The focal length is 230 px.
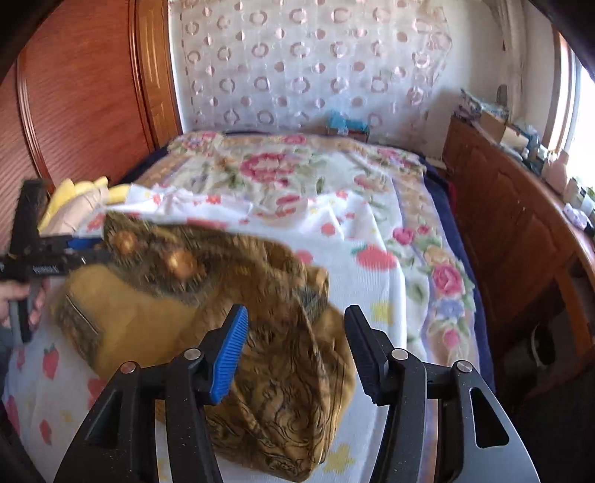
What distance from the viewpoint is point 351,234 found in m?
0.594

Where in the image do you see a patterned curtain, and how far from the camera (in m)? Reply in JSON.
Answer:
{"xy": [316, 67], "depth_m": 1.303}

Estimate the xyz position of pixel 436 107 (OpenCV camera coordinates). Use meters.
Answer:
(1.116, -1.168, 1.279)

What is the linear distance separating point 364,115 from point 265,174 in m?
1.208

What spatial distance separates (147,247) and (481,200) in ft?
5.115

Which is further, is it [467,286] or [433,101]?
[433,101]

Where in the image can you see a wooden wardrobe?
[82, 93]

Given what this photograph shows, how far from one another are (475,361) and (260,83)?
208.1 centimetres

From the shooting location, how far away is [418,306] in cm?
49.4

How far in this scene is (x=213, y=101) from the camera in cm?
161.1

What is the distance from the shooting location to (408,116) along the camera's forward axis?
1.402 meters

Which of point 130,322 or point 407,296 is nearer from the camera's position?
point 130,322

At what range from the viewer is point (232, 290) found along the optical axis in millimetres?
200

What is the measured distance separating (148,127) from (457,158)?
6.761 feet

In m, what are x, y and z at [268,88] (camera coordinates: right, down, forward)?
(-0.213, -1.337, 1.485)

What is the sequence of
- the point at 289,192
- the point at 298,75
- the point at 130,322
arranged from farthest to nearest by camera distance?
the point at 298,75 → the point at 289,192 → the point at 130,322

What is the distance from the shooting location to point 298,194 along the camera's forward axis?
0.764 metres

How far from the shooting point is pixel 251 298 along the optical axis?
0.617 feet

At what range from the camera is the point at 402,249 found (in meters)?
0.610
